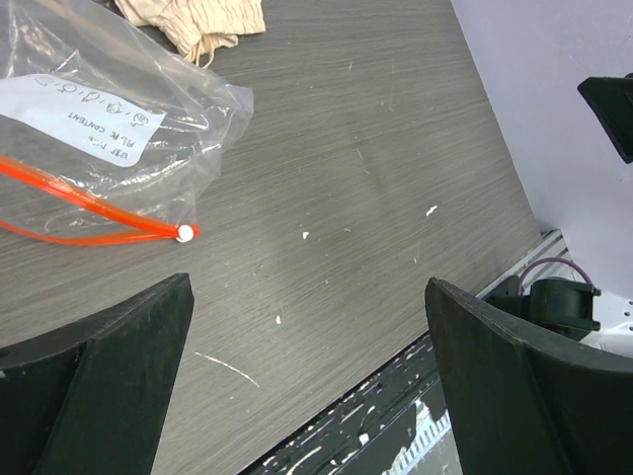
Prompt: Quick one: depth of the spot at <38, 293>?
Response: About 32.8 centimeters.

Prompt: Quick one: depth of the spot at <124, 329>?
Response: About 9.4 centimeters.

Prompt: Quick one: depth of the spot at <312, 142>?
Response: About 51.6 centimeters.

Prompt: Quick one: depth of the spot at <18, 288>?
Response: About 32.2 centimeters.

